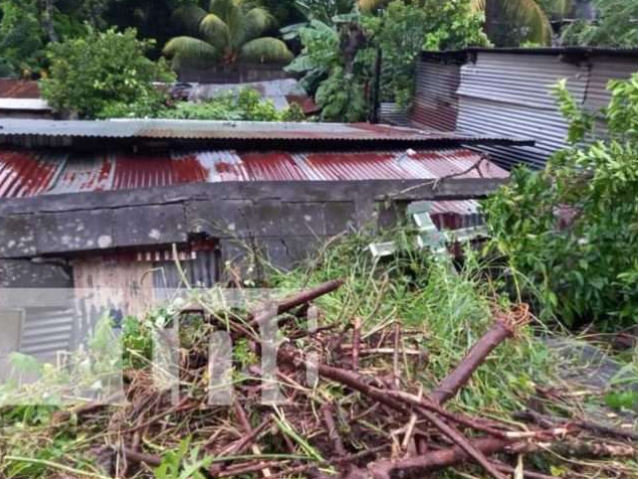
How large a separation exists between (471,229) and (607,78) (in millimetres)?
4000

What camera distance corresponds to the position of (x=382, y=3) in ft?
39.0

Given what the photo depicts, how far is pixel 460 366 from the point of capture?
1.96 metres

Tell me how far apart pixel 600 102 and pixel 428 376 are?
582 cm

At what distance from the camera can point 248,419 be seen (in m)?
1.89

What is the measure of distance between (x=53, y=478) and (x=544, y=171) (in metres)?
3.13

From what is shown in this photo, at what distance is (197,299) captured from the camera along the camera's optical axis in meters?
2.34

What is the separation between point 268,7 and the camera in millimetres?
19971

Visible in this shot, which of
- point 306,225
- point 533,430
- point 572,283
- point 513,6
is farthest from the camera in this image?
point 513,6

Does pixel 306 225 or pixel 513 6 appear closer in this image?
pixel 306 225

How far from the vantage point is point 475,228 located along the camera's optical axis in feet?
12.4

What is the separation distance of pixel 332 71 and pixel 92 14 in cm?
1067

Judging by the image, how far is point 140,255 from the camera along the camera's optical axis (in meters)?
3.52

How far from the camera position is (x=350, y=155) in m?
5.75

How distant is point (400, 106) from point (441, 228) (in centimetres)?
832

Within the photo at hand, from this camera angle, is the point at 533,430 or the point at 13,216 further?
the point at 13,216

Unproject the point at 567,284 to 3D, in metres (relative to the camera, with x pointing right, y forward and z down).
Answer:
(1.42, 3.16, 0.26)

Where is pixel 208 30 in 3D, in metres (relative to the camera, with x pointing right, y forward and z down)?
(-3.66, 18.06, -6.90)

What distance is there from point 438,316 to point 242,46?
700 inches

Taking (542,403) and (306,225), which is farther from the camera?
(306,225)

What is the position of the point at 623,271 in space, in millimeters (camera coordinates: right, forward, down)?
(1682, 3058, 175)

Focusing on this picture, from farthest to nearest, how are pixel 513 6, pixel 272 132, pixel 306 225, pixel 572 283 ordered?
pixel 513 6
pixel 272 132
pixel 306 225
pixel 572 283

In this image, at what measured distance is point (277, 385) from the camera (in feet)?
6.38
